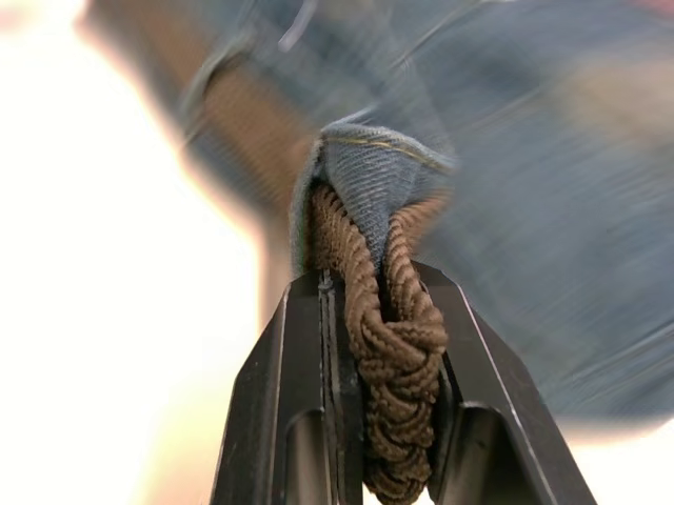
So how far away from us is the braided belt at (391,337) in this picture? approximately 59 mm
The point at (207,174): less than 300 mm from camera? yes
Judging by depth only, is the point at (486,355) nearer to the viewer than the point at (184,159)? yes
